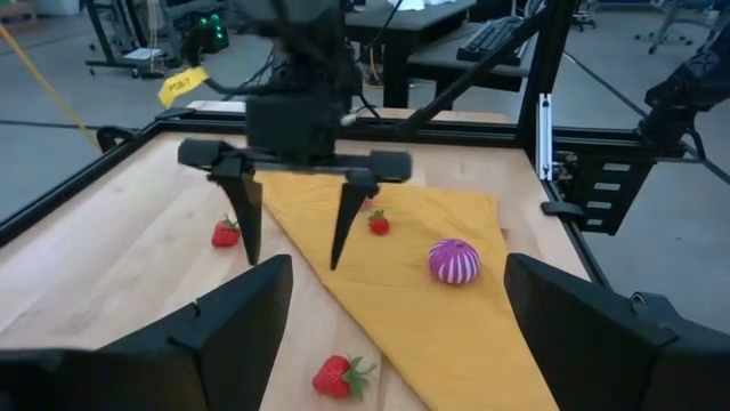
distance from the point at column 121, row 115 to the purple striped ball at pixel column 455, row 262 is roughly 329 centimetres
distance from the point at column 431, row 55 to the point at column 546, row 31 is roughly 44 centimetres
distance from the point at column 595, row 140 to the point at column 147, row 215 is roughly 77 centimetres
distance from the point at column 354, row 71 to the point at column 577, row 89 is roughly 366 centimetres
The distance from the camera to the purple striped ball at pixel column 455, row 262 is 39 centimetres.
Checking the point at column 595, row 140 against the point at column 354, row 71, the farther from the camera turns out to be the point at column 595, row 140.
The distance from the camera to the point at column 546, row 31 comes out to 58 centimetres.
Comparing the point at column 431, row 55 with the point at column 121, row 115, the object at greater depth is the point at column 121, row 115.
